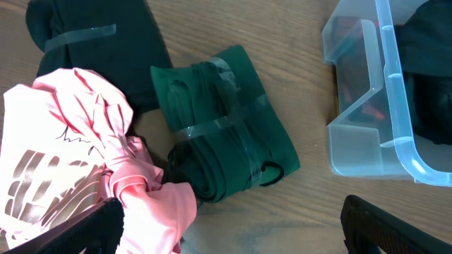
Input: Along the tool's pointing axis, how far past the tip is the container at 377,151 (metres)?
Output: 0.106 metres
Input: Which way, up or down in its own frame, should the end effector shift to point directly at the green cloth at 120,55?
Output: up
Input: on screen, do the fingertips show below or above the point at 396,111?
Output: below
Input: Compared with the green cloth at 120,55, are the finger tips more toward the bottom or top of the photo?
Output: bottom
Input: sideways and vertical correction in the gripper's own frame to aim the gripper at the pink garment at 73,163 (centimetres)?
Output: 15.0 centimetres left and 5.7 centimetres down
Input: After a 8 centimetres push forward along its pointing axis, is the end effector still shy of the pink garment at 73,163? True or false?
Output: true
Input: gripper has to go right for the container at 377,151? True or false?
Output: true
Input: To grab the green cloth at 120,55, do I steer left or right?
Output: left
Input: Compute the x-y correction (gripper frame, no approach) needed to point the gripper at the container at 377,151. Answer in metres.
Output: 0.137 metres right and 0.038 metres down
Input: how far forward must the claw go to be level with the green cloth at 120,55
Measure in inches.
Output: 8.1 inches
